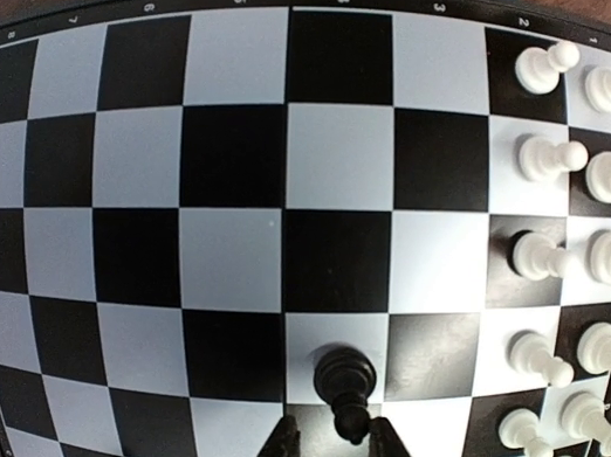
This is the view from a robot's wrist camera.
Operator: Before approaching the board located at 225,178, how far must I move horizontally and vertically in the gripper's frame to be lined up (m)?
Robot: left by 0.033, up by 0.054
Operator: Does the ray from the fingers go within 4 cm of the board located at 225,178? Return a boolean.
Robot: false
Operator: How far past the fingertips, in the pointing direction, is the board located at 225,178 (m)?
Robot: 0.047
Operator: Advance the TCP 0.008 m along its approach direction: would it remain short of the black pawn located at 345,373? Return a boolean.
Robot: true
